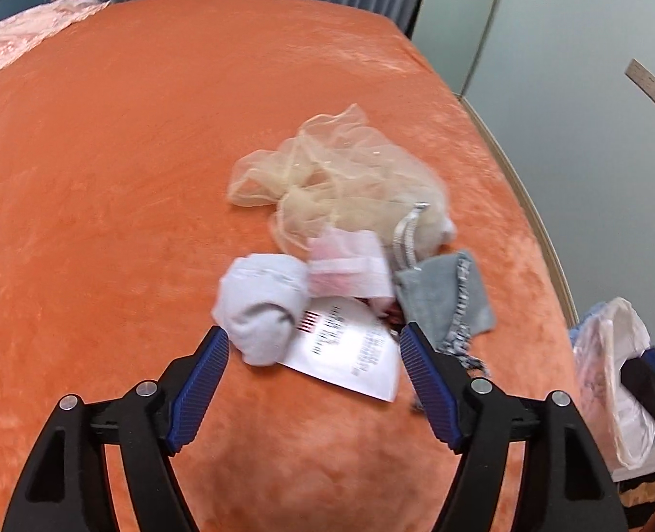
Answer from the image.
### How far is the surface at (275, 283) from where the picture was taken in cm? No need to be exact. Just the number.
17

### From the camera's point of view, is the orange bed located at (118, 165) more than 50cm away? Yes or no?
No.

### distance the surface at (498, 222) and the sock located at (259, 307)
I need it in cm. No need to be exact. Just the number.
30

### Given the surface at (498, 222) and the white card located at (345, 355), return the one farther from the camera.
surface at (498, 222)

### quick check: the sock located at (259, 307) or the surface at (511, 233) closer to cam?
sock located at (259, 307)

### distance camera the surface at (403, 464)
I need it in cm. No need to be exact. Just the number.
16

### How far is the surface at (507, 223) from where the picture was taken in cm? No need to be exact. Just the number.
32

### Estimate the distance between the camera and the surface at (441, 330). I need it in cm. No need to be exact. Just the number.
20

